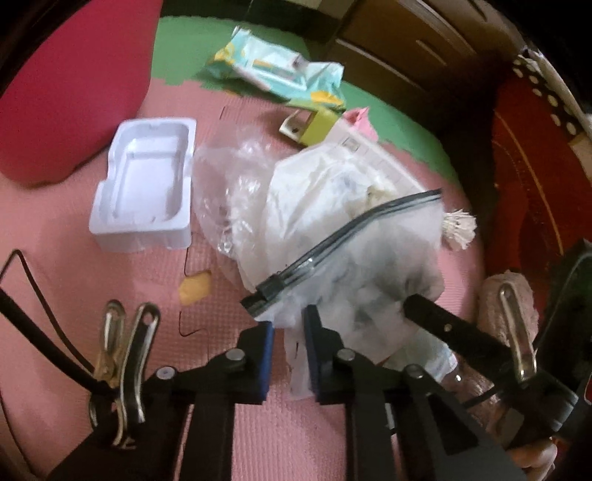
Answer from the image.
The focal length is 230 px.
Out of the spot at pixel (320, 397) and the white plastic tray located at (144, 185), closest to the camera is the spot at pixel (320, 397).
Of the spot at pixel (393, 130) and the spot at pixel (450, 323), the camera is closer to the spot at pixel (450, 323).
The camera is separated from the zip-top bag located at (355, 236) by 4.9 inches.
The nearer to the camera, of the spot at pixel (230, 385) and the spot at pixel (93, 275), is the spot at pixel (230, 385).
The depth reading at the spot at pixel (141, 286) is 5.3 inches.
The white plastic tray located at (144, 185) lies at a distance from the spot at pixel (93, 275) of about 3.3 inches.
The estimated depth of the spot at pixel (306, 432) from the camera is 5.3 inches.
